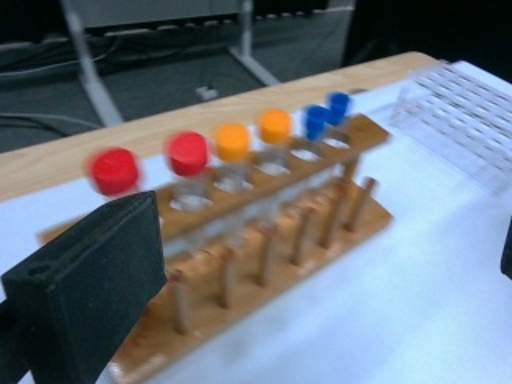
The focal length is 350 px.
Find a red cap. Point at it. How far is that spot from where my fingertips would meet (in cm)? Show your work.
Where the fingertips would meet: pixel (328, 215), depth ≈ 11.4 cm
Red cap: pixel (188, 144), depth ≈ 16.8 cm
Forward = object depth − fingertip depth = 16.8 − 11.4 = 5.4 cm
Right of the fingertips ≈ -6.4 cm
Down from the fingertips ≈ -3.1 cm
Total distance = √(forward² + right² + down²) = √(5.4² + (-6.4)² + (-3.1)²) = 8.9 cm
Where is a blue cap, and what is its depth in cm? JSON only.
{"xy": [317, 112], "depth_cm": 22.1}
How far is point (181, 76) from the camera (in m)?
1.681
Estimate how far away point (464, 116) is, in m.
0.369
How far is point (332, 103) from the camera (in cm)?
23.3
